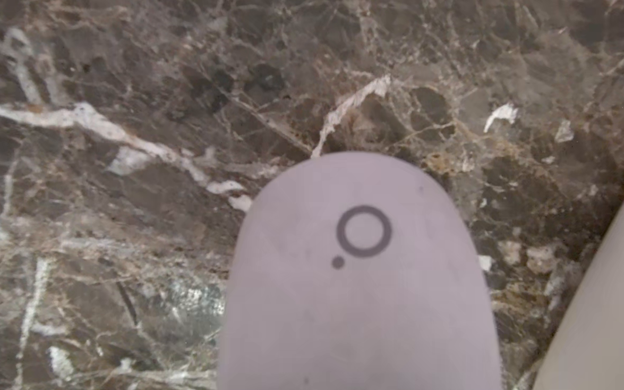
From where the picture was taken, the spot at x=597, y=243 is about 127 millimetres away.
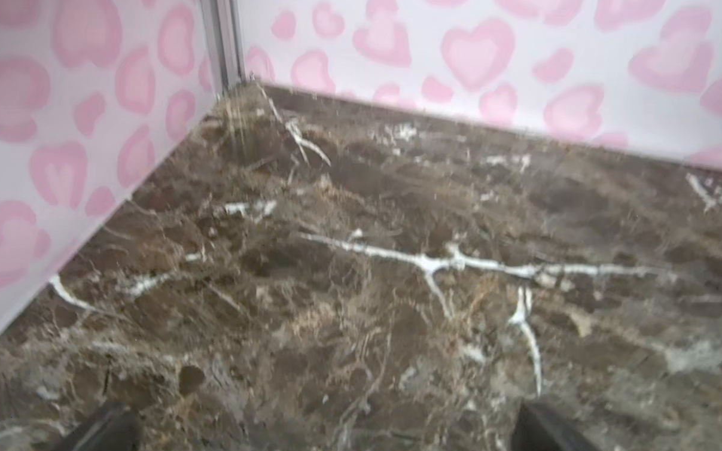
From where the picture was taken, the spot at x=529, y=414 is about 103 millimetres away.
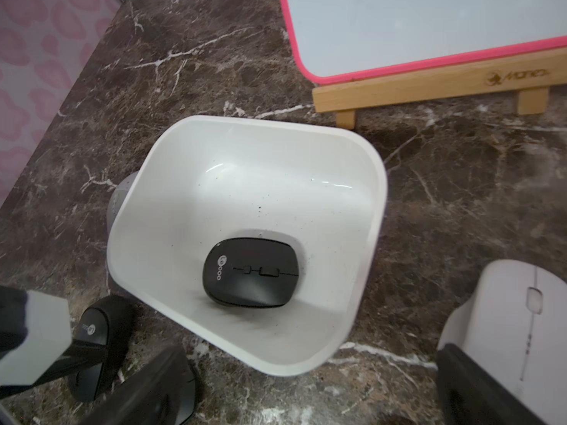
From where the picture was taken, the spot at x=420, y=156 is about 227 millimetres away.
